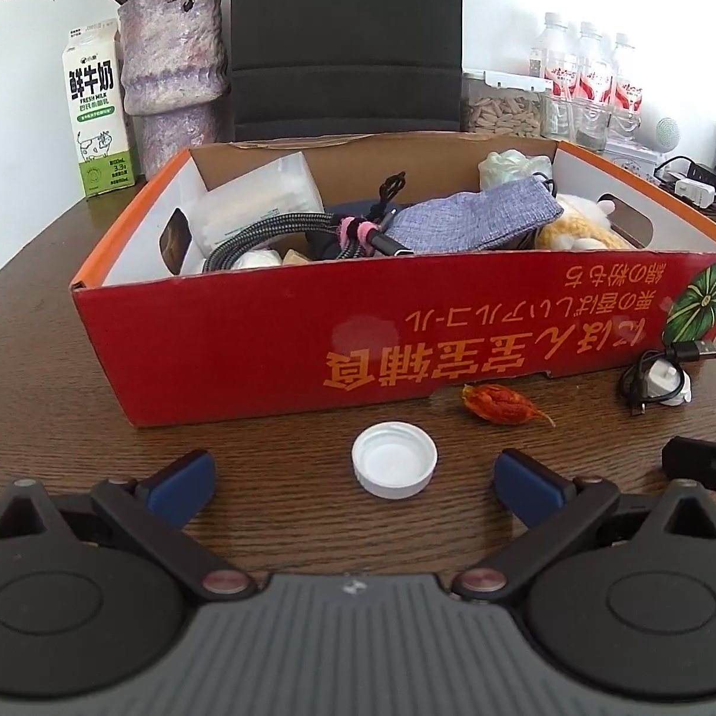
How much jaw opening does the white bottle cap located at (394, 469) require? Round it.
3 centimeters

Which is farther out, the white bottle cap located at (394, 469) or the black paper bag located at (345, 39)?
the black paper bag

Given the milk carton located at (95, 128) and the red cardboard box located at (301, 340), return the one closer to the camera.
the red cardboard box

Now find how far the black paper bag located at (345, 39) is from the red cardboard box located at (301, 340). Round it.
41 centimeters

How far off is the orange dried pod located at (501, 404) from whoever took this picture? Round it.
17 centimeters

